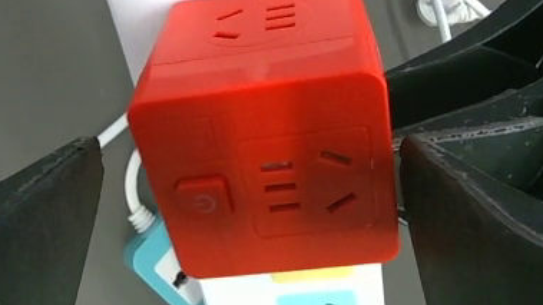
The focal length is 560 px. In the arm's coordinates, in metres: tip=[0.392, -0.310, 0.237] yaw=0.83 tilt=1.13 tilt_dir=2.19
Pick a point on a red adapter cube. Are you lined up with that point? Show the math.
Red adapter cube: at (261, 112)
Going straight down, the gripper lands at: (248, 150)
Gap right in the image ≈ -0.009 m (measured in the arm's xy plane; from this camera angle, the point appears right of the landing spot)
Gap up in the image ≈ 0.005 m
Image right, in the arm's axes = (cos(yaw), sin(yaw)) = (cos(0.83), sin(0.83)) = (0.675, 0.738)
Image up, in the arm's axes = (-sin(yaw), cos(yaw)) = (-0.738, 0.675)
Move = gap right × image right + gap up × image up = -0.009 × (0.675, 0.738) + 0.005 × (-0.738, 0.675) = (-0.010, -0.003) m
New position = tip + move = (0.392, -0.310) + (-0.010, -0.003) = (0.382, -0.313) m
Length of the move = √((-0.010)² + (-0.003)²) = 0.010 m
Lined up (within 0.02 m)? 0.010 < 0.02, so yes
